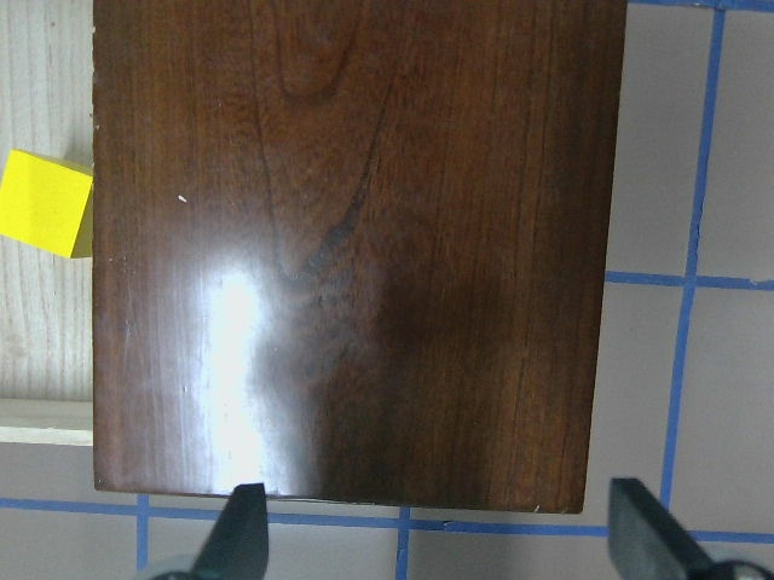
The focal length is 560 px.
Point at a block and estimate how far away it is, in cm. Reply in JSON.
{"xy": [47, 203], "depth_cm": 32.0}
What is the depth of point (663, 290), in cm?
50.4
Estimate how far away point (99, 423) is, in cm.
29.0
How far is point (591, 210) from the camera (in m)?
0.28
